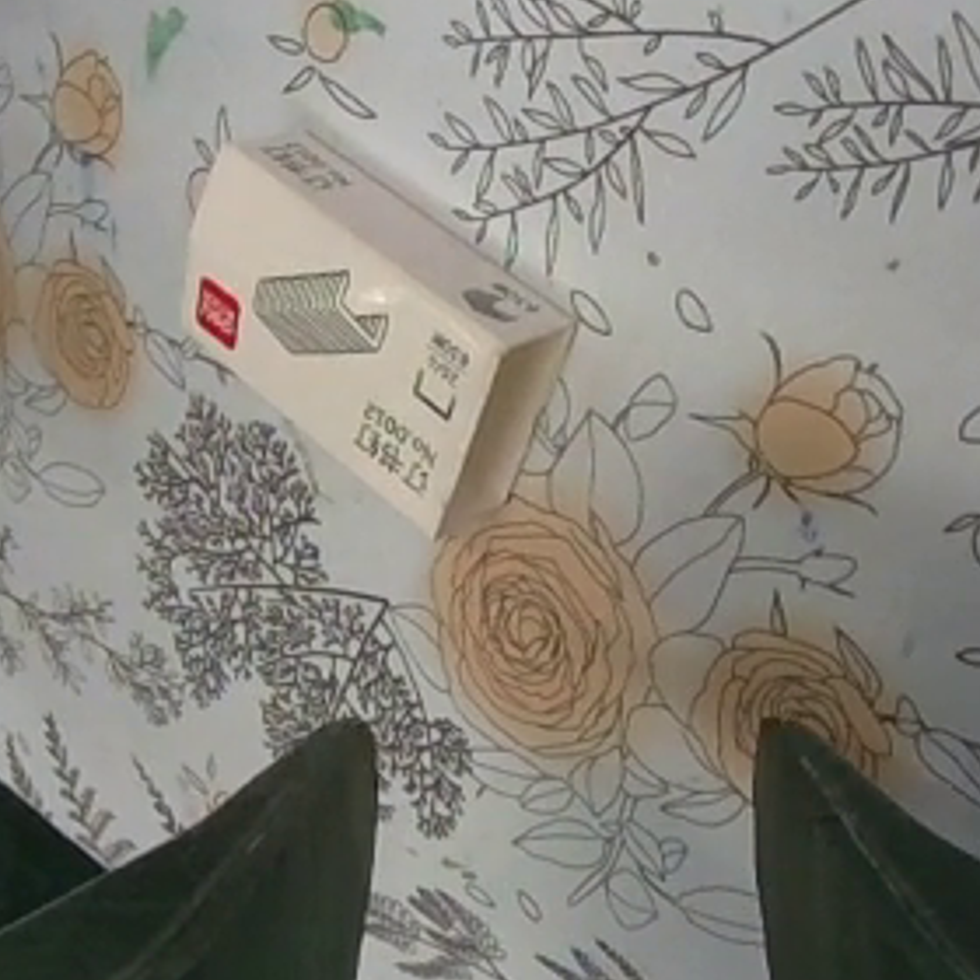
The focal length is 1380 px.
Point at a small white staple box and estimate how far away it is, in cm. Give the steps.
Pixel: (369, 323)
Edge pixels: (200, 201), (527, 447)
Span in the image = sqrt((527 - 200)^2 + (447 - 201)^2) = 409 px
Physical span ≈ 5.7 cm
Depth = focal length * physical span / span in the image = 1380 * 5.7 / 409 = 19.2 cm
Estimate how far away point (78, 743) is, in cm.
28.3
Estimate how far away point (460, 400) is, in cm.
17.4
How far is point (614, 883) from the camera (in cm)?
20.3
